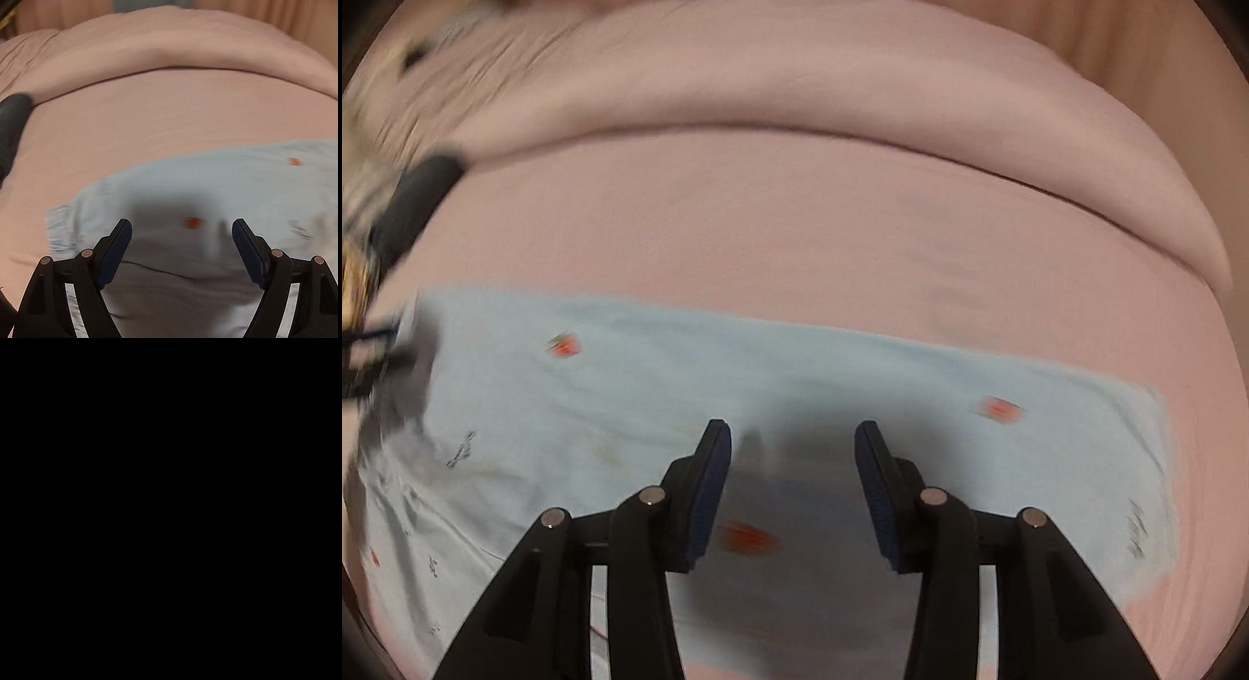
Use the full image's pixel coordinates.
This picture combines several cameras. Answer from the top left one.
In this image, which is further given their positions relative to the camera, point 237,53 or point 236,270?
point 237,53

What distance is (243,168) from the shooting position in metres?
0.187

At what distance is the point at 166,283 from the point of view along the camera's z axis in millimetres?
121

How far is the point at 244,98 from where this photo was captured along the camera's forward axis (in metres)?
0.258

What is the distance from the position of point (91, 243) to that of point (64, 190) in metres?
0.086

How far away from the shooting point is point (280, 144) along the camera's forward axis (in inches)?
8.07

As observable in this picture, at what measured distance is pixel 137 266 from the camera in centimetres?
13.2

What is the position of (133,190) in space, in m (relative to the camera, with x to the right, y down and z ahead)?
(-0.040, 0.023, 0.177)

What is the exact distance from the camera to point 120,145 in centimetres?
21.3

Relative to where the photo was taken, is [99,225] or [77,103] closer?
[99,225]

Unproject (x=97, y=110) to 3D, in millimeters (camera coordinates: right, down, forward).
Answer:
(-130, -105, 256)

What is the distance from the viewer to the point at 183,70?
300mm

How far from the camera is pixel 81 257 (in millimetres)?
66

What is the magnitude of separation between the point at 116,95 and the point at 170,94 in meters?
0.103

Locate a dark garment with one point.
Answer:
(2, 135)

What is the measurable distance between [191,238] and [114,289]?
9.6 centimetres

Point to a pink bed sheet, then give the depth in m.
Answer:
[157,117], 0.235 m

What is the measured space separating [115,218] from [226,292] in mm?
136

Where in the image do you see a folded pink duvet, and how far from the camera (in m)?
(184,52), 0.256 m
